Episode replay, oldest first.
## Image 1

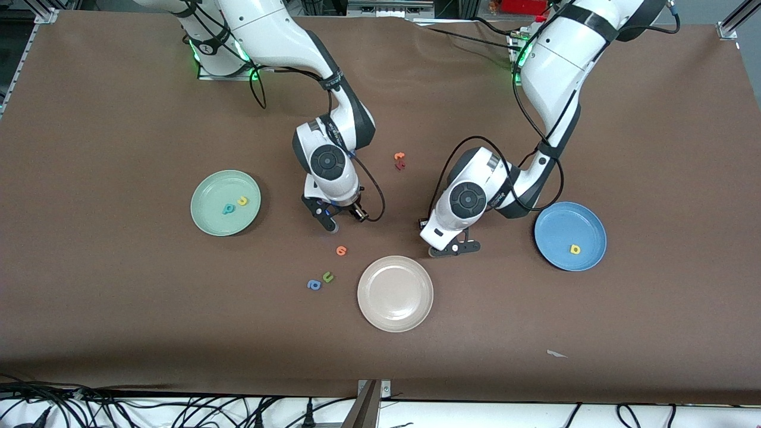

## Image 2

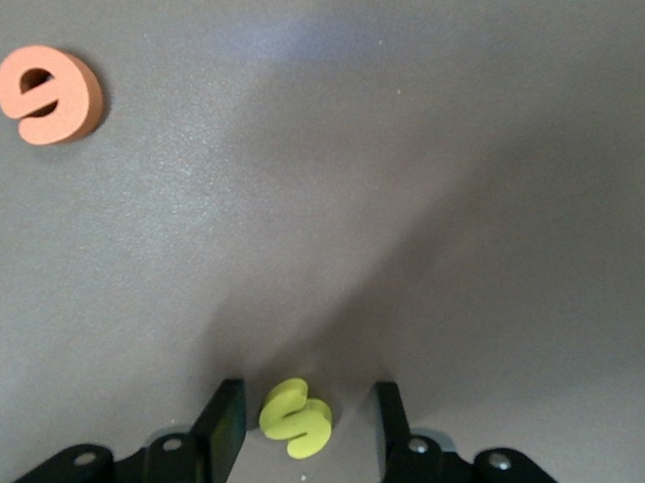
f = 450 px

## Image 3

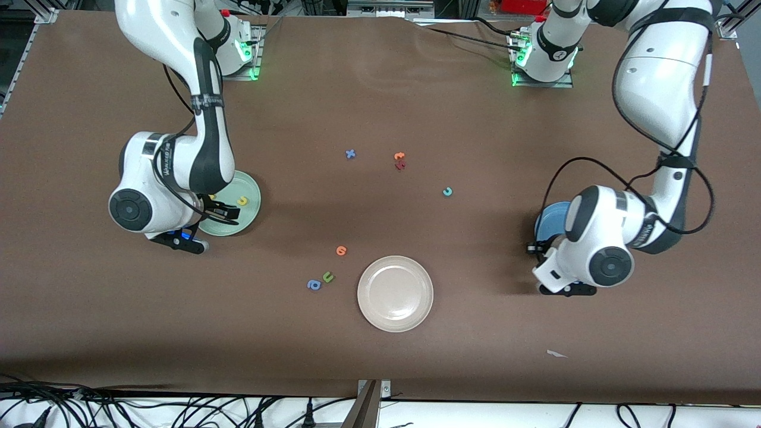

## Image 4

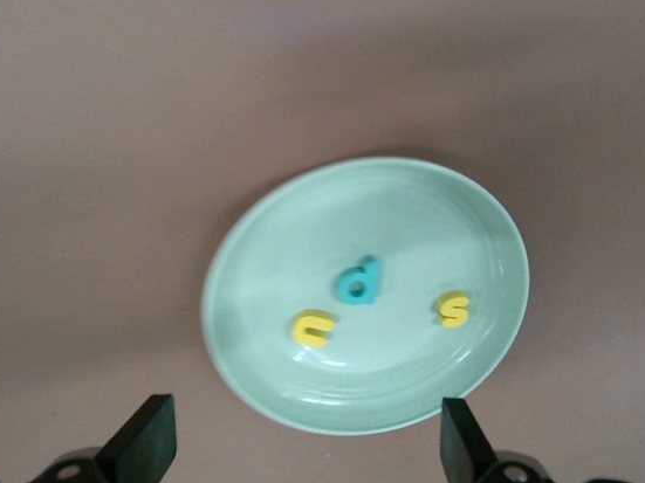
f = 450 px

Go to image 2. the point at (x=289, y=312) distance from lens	14.9 centimetres.
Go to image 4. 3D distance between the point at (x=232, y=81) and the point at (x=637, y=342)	34.8 centimetres.
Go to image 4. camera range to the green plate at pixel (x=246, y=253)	26.4 centimetres.
